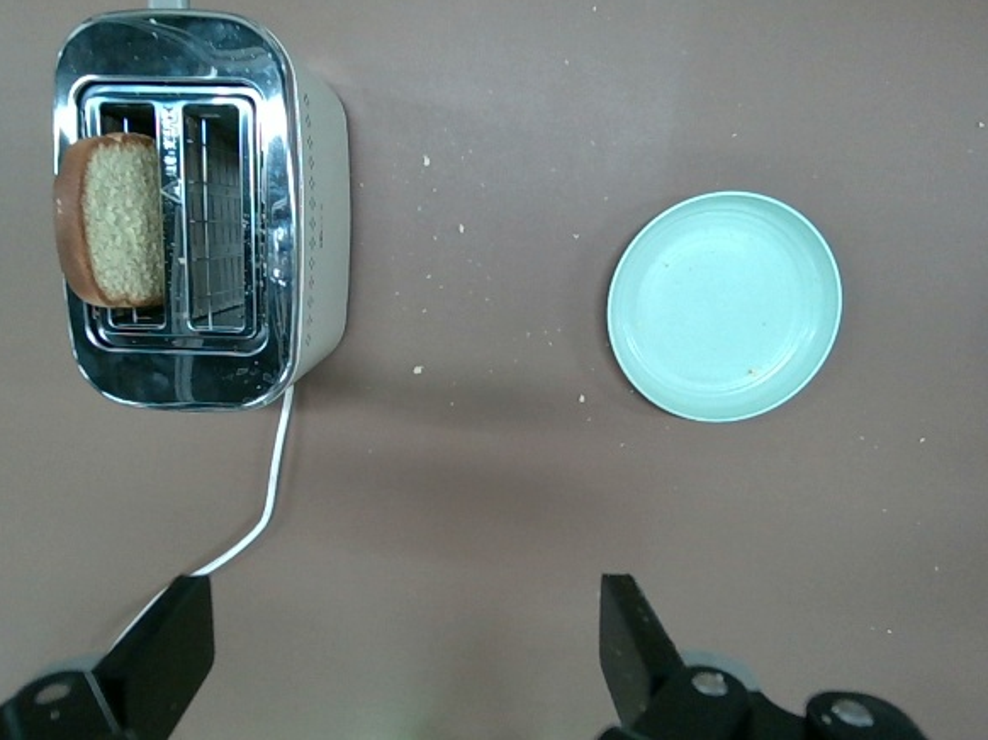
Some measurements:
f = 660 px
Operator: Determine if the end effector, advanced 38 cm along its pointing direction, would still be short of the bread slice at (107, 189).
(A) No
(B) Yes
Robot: A
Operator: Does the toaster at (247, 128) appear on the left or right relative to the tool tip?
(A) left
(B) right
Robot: A
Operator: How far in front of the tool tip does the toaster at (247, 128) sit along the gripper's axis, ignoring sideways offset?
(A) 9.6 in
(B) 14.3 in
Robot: A
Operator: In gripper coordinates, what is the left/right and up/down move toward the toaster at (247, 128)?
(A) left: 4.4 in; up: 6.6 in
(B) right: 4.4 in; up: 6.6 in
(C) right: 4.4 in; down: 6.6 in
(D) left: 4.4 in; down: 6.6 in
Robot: A
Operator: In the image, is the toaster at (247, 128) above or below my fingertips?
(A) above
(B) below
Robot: A
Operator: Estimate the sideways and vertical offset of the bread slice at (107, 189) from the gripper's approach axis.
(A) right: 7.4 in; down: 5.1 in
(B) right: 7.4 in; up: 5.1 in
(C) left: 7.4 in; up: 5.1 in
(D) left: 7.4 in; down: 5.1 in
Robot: C
